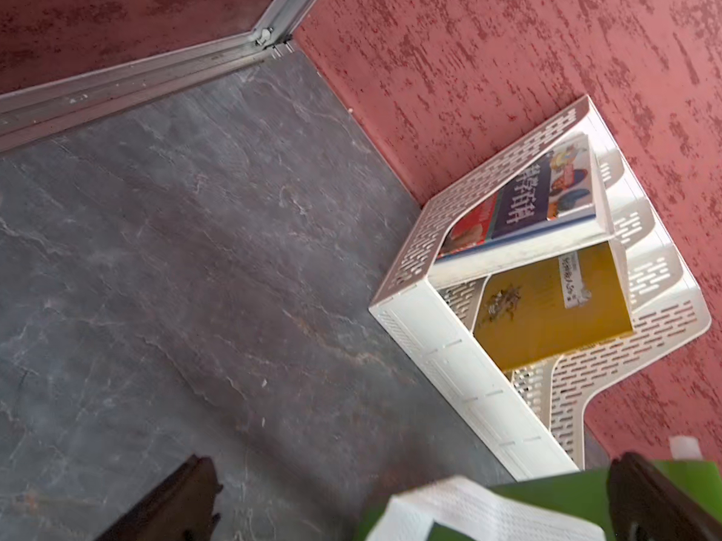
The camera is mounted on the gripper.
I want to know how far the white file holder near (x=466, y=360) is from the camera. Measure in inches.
18.0 inches, roughly.
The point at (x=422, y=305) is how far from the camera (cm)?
The camera is 43.6 centimetres from the point at (x=422, y=305).
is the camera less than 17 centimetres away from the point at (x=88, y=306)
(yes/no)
no
